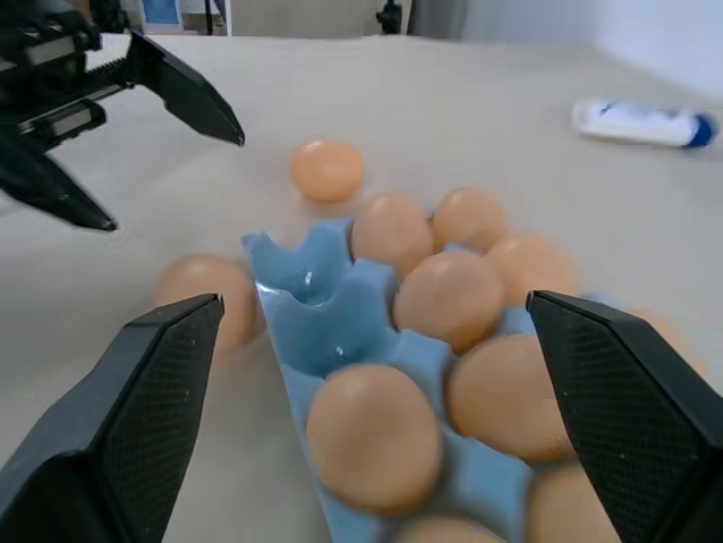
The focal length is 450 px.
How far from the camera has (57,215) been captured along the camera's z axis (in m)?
0.170

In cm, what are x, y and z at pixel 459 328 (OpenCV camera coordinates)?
(3.9, 2.2, 17.9)

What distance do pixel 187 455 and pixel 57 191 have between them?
135mm

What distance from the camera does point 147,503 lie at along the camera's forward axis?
2.55 inches

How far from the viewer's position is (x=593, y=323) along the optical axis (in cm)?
7.9

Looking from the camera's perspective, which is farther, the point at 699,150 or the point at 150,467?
the point at 699,150

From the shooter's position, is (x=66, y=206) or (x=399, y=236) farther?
(x=399, y=236)

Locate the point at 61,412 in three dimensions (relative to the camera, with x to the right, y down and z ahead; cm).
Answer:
(-4.0, 1.9, 5.9)

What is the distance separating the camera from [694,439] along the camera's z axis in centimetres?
5.7

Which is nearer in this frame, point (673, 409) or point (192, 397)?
point (673, 409)

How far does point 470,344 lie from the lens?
18.1 cm

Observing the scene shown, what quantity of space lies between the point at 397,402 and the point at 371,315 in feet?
0.199

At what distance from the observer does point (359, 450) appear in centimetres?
13.3

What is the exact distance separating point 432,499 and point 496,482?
20 mm

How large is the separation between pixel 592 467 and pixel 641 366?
2.4 centimetres

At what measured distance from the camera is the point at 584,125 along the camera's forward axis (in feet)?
1.491

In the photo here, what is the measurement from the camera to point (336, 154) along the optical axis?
0.292 m

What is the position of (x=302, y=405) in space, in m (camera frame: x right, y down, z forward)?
(-0.020, 0.045, 0.152)

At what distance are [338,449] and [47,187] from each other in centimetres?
14.2

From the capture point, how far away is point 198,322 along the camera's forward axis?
89mm

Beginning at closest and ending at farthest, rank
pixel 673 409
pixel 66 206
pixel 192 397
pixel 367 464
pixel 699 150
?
1. pixel 673 409
2. pixel 192 397
3. pixel 367 464
4. pixel 66 206
5. pixel 699 150

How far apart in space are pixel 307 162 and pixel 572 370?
238 mm

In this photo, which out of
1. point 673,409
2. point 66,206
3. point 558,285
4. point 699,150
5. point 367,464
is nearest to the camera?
point 673,409
